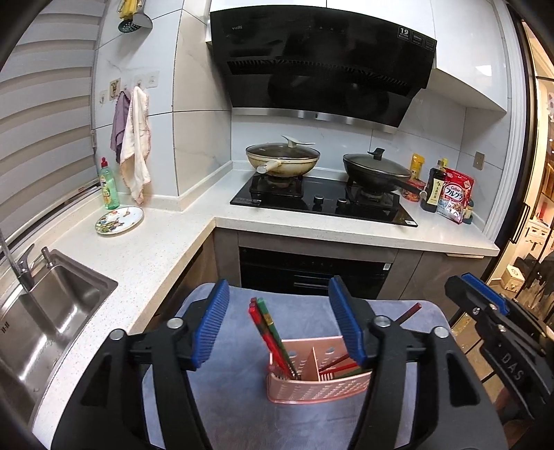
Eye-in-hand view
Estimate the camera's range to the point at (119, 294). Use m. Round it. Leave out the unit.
0.37
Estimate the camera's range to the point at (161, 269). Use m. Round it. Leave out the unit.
0.46
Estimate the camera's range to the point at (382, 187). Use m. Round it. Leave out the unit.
0.79
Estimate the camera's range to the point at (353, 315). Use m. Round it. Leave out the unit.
0.09
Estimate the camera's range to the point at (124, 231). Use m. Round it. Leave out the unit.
0.58
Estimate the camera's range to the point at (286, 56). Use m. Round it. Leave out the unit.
0.64
